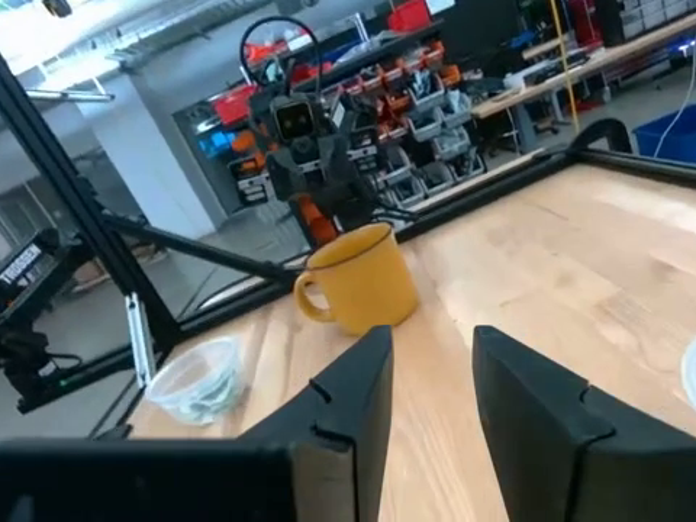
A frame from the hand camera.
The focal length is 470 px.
The depth of the spot at (158, 395) is 515 millimetres.
Looking through the camera, the spot at (648, 68) is about 3546 millimetres away.
When the spot at (113, 64) and the spot at (16, 379) are compared by distance to the camera, the closer is the spot at (16, 379).
